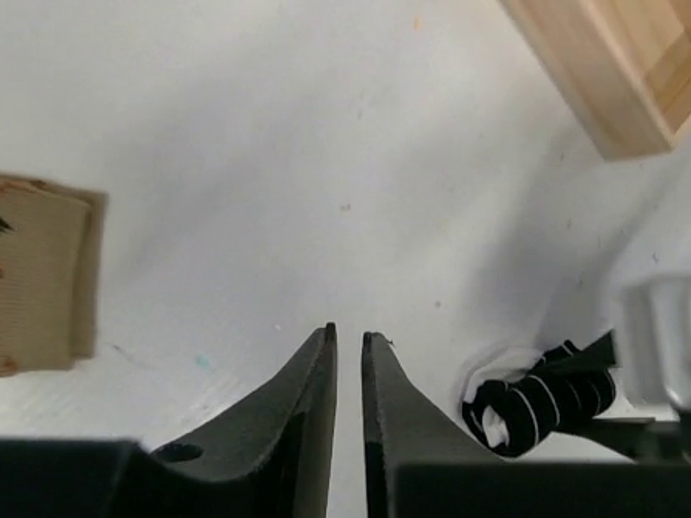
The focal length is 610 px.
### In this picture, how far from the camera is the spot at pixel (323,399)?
The range from the camera to the spot at pixel (323,399) is 5.1 in.

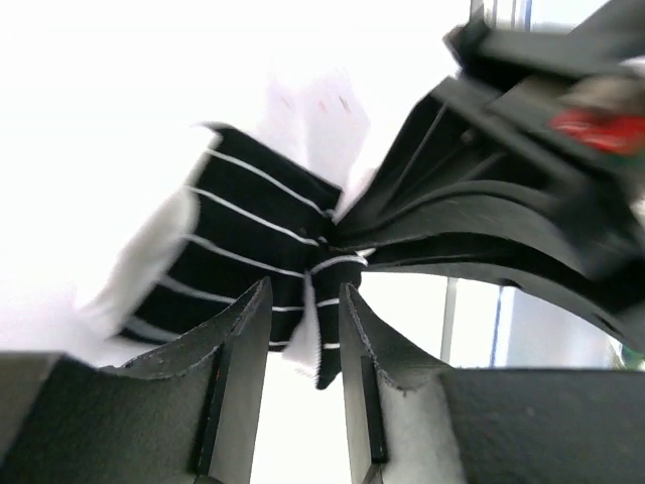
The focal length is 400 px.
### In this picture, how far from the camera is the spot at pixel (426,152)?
The range from the camera to the spot at pixel (426,152) is 5.7 in.

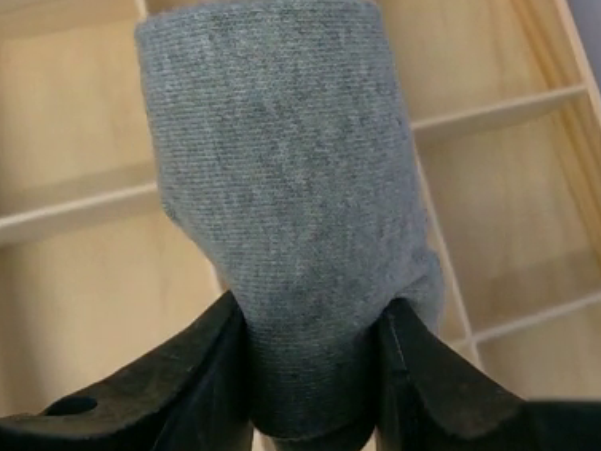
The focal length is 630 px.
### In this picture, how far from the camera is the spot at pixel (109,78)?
The range from the camera to the spot at pixel (109,78) is 13.3 in.

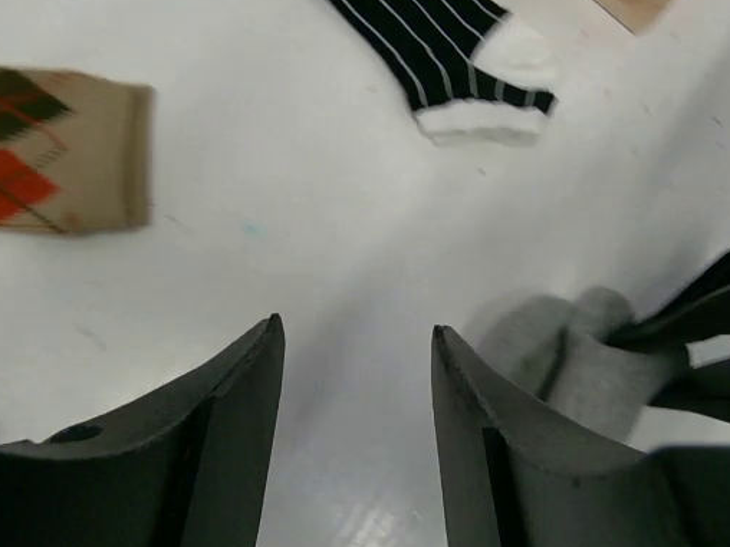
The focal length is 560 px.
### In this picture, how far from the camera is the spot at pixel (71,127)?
The range from the camera to the spot at pixel (71,127) is 10.4 in.

